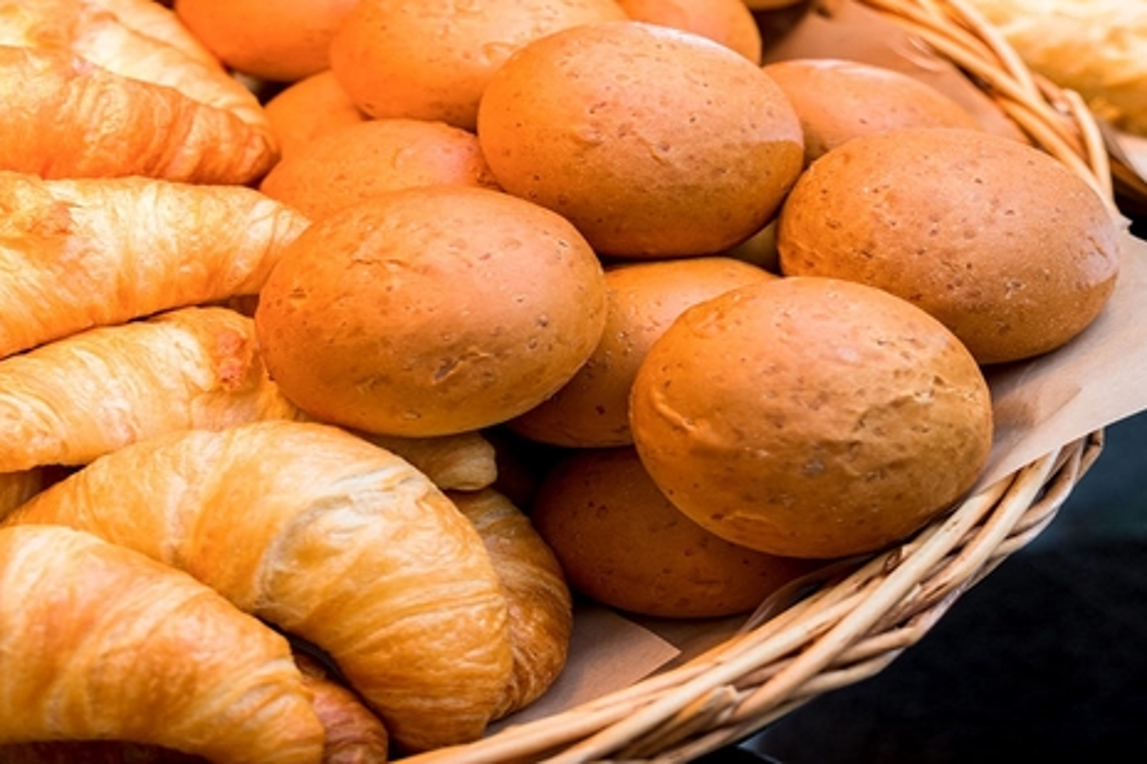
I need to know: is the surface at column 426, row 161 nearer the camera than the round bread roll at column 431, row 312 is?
No.
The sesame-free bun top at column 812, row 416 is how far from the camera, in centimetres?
56.4 centimetres, roughly.
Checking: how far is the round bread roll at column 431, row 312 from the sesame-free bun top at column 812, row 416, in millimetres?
Around 95 millimetres, point to point.
